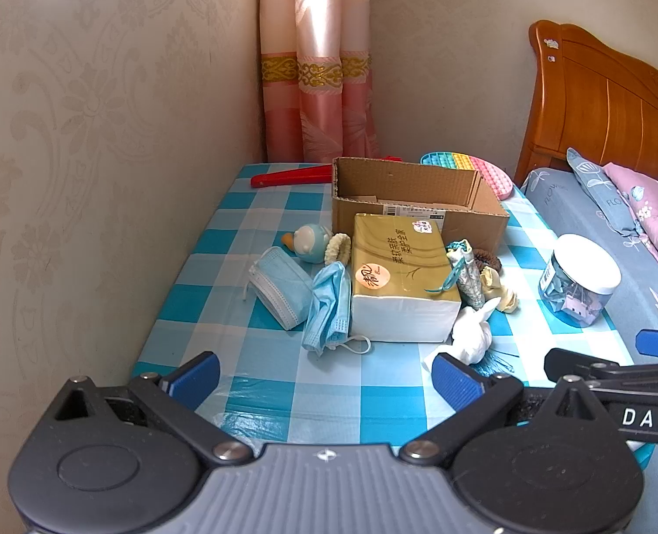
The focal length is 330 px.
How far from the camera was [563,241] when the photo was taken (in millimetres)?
323

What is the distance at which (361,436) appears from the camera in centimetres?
22.9

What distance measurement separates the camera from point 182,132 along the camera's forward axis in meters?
0.35

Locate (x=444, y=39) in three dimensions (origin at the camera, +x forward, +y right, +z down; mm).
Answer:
(931, 427, -847)

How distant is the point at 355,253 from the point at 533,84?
1.27 m

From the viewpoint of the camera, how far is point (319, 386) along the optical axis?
0.26 m

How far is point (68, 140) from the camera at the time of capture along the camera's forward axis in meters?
0.17

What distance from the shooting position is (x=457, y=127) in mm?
1157

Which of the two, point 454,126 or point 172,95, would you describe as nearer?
point 172,95

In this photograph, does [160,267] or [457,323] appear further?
[160,267]

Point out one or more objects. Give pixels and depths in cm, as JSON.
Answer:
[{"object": "bench", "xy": [186, 299], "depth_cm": 34.2}, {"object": "duck toy", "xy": [310, 243], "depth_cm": 35.8}, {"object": "white scrunchie", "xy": [337, 249], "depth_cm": 35.6}]

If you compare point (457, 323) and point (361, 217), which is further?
point (361, 217)

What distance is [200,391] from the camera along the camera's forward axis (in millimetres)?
116

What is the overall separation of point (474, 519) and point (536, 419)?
36 mm

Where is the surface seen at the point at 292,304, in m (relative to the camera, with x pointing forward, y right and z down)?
(0.312, -0.035, 0.036)

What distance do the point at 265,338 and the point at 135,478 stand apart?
0.26m

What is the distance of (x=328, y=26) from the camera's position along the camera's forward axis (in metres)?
0.49

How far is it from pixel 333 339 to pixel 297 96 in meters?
0.59
